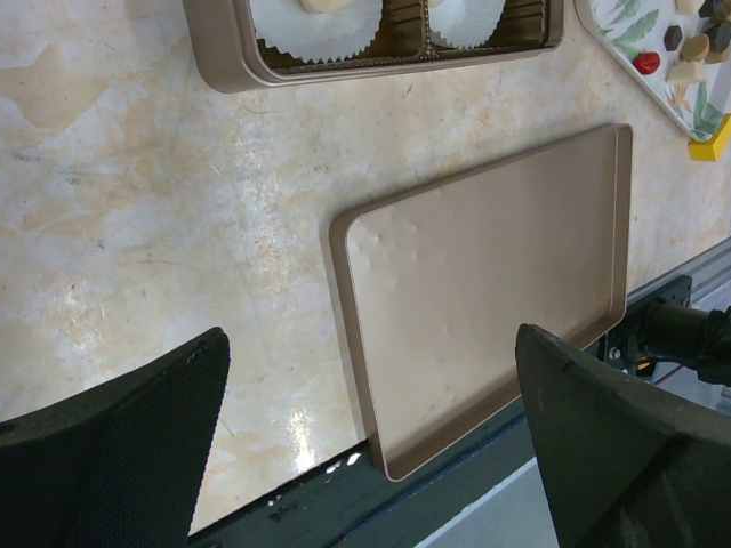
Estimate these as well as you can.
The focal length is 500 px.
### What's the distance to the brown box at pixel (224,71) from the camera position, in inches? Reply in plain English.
The distance from the camera to the brown box at pixel (224,71) is 8 inches.

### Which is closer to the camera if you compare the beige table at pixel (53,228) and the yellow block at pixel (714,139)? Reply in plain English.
From the camera's viewpoint, the closer of the beige table at pixel (53,228) and the yellow block at pixel (714,139) is the beige table.

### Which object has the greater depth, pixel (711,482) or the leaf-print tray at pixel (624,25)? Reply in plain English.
Of pixel (711,482) and the leaf-print tray at pixel (624,25), the one with the larger depth is the leaf-print tray at pixel (624,25).

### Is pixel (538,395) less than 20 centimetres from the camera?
Yes.

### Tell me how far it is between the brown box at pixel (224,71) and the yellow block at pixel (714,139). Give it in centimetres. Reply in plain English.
A string stretched from the brown box at pixel (224,71) to the yellow block at pixel (714,139) would measure 55 centimetres.

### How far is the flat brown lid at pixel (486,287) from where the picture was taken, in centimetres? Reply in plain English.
Looking through the camera, the flat brown lid at pixel (486,287) is about 39 centimetres away.

